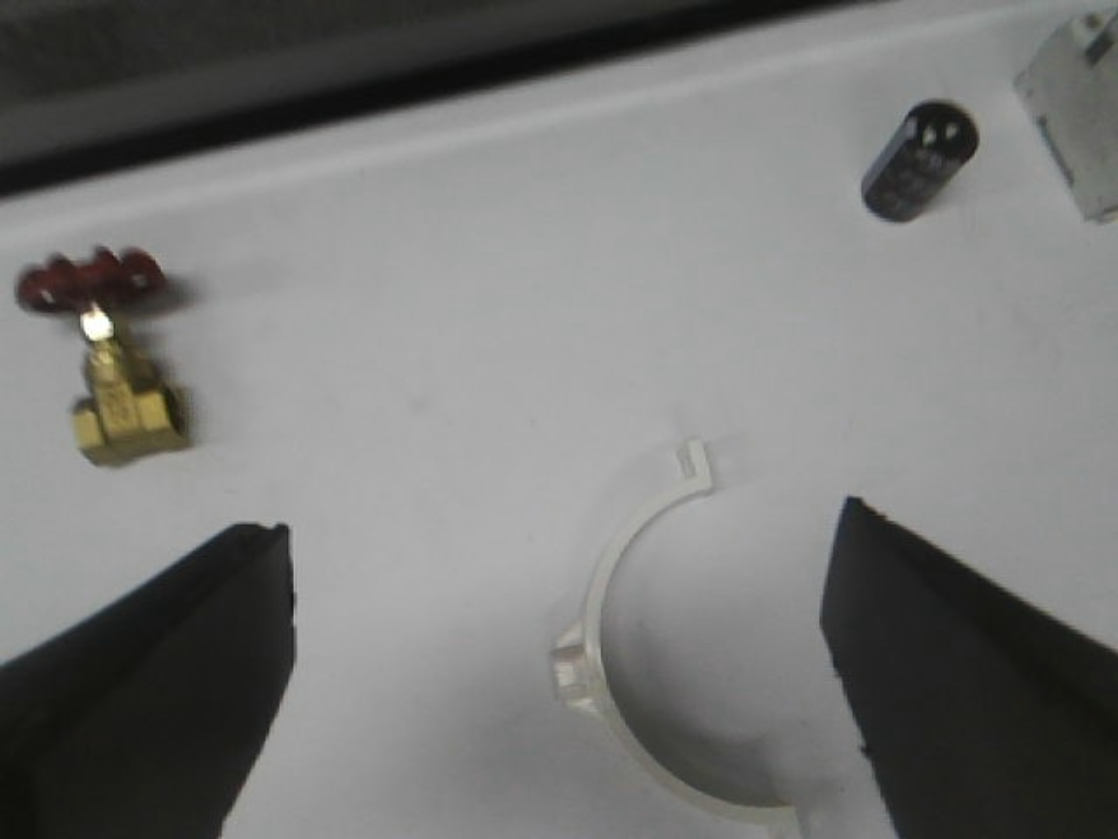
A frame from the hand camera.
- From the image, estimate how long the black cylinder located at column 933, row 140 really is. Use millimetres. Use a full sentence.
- Measured along its longest side, the black cylinder located at column 933, row 140 is about 52 mm.
